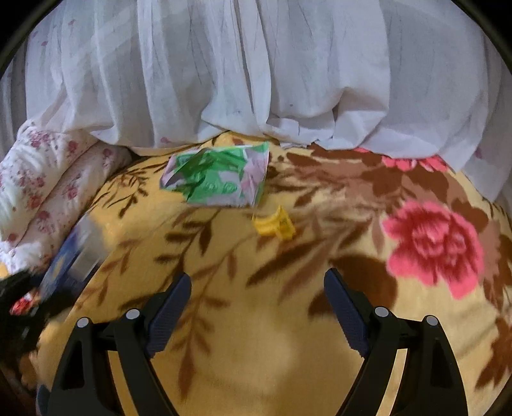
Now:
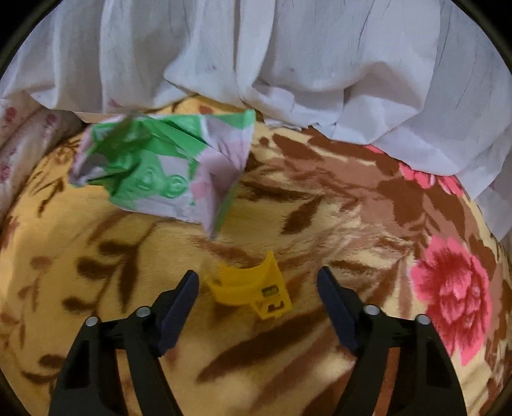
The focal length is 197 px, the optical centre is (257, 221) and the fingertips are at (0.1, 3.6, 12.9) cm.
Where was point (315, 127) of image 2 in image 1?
[316, 142]
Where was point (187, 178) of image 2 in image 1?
[237, 182]
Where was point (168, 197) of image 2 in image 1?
[225, 194]
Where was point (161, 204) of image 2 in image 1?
[221, 198]
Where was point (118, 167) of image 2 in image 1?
[192, 180]
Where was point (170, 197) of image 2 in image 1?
[227, 194]
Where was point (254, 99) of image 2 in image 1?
[269, 130]
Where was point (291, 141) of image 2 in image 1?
[299, 156]
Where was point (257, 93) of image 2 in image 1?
[271, 127]
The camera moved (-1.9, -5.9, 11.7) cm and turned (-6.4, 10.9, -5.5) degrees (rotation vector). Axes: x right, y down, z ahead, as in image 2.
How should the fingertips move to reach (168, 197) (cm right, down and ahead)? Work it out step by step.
Match in image 1: (225, 194)
Lens distortion: small
With the camera's turn undone = (225, 194) rotated by (6.4, -10.9, 5.5) degrees = (188, 164)
Parallax in y = 164 - 197 = -33 px
Pixels from centre = 164 - 221 = -57 px
Depth = (focal length * move down - pixels from centre * move ahead) / parallax = (197 * (-5.9) - (-57) * 11.7) / (-33) = (-1162.3 - (-666.9)) / (-33) = -495.4 / (-33) = 15.0 cm
Right of the camera ~ -7.4 cm
Down from the camera ~ -2.0 cm
From the fingertips = (right, down, depth) - fingertips = (-7.4, -2.0, 15.0) - (0.1, 3.6, 12.9) = (-7.5, -5.6, 2.1) cm
Between the fingers? no
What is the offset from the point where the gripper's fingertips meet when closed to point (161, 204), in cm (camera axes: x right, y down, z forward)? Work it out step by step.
Match in image 1: (221, 198)
Lens distortion: small
With the camera's turn undone = (221, 198) rotated by (6.4, -10.9, 5.5) degrees = (183, 168)
Parallax in y = 168 - 204 = -36 px
Pixels from centre = 168 - 221 = -53 px
Depth = (focal length * move down - pixels from centre * move ahead) / parallax = (197 * (-5.9) - (-53) * 11.7) / (-36) = (-1162.3 - (-620.1)) / (-36) = -542.2 / (-36) = 15.1 cm
Right of the camera ~ -8.2 cm
Down from the camera ~ -1.5 cm
From the fingertips = (right, down, depth) - fingertips = (-8.2, -1.5, 15.1) - (0.1, 3.6, 12.9) = (-8.3, -5.1, 2.2) cm
Between the fingers? no
